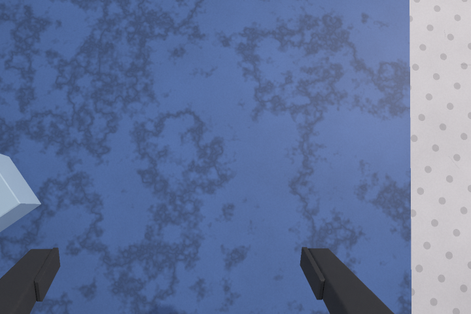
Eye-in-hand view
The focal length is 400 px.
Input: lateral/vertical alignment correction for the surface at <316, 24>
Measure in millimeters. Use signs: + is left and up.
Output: -69, 75
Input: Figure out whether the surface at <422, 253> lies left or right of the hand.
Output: right
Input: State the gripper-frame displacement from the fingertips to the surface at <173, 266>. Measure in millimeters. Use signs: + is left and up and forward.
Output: 4, -29, 38
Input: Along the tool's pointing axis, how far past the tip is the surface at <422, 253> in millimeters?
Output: 44
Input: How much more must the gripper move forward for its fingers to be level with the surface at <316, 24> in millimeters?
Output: 91
